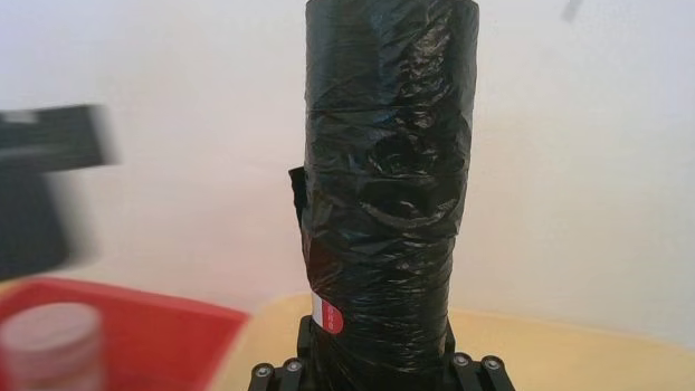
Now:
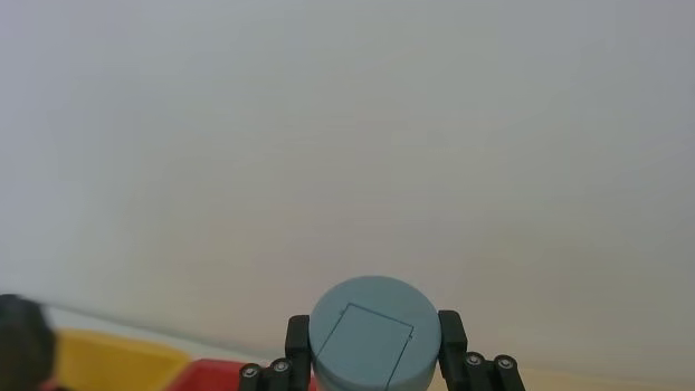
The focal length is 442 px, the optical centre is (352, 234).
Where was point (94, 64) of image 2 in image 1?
out of view
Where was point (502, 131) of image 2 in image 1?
hidden
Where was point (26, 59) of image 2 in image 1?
out of view
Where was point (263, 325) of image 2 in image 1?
[121, 260]
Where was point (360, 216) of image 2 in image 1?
[248, 136]
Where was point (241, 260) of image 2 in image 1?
[105, 179]
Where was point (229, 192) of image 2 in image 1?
[101, 95]
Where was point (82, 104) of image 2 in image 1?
out of view
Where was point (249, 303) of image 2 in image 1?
[108, 232]
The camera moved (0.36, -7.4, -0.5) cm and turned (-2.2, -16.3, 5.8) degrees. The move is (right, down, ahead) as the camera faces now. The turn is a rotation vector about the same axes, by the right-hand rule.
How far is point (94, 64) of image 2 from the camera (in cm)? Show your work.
Same point in image 1: out of view, so can't triangulate
Depth by eye ≈ 39.3 cm
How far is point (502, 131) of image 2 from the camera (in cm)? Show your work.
Same point in image 1: hidden, so can't triangulate
Depth by eye ≈ 30.5 cm
